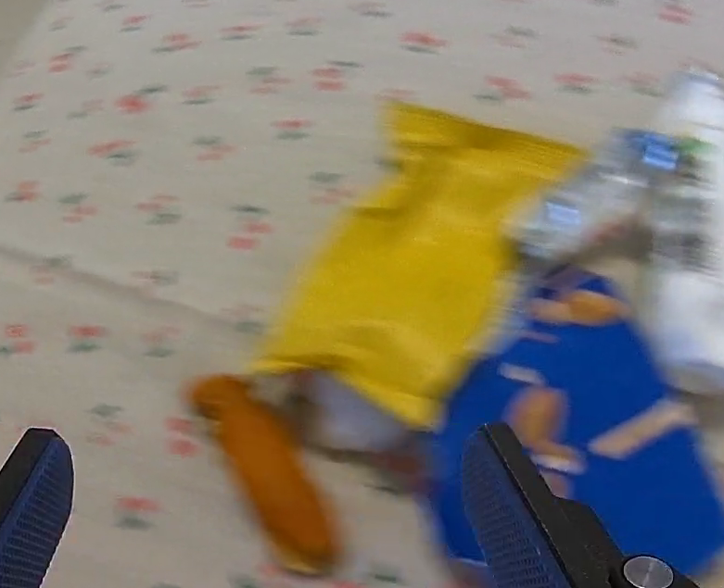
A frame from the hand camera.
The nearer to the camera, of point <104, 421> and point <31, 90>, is point <104, 421>.
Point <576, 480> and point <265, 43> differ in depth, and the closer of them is point <576, 480>.
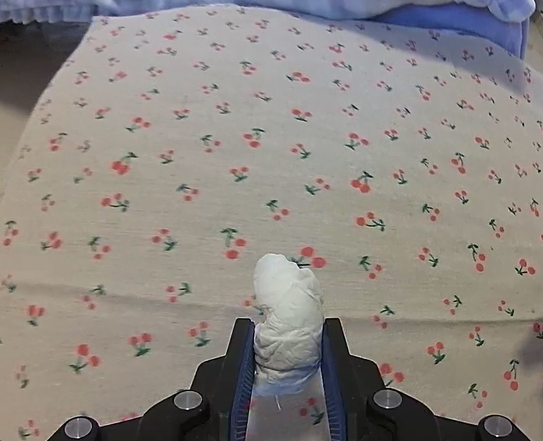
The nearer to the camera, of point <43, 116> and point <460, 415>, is point <460, 415>.
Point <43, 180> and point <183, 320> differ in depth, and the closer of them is point <183, 320>.
